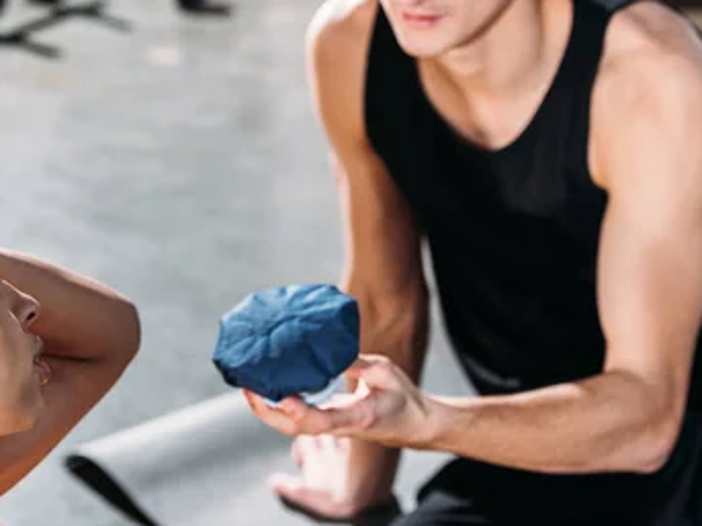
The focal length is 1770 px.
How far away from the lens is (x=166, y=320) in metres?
3.20

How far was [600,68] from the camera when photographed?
2158 millimetres

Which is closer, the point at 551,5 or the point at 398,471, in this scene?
the point at 551,5

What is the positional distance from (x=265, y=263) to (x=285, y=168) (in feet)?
1.62

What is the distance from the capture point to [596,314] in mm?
2247

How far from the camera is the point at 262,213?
3.62m

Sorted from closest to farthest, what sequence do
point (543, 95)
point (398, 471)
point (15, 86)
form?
point (543, 95)
point (398, 471)
point (15, 86)

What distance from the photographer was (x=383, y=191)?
2.38m

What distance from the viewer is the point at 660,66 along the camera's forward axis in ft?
6.91

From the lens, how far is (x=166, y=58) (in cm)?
449

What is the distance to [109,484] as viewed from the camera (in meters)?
2.69

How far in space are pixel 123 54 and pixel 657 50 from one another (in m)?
2.60

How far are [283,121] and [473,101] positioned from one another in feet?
6.19

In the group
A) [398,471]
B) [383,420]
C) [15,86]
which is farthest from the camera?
[15,86]

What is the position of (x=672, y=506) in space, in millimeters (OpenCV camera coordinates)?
(395, 300, 2206)

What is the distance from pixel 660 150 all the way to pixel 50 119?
234 cm

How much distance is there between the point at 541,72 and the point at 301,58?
231 cm

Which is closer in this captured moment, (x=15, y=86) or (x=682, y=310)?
(x=682, y=310)

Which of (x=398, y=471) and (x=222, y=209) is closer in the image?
(x=398, y=471)

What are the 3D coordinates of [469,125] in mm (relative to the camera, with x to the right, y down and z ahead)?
(150, -174, 2261)

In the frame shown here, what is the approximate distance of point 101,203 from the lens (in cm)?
371

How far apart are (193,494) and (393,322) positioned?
1.44 feet

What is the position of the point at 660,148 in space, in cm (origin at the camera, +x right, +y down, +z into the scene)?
(36, -13, 208)
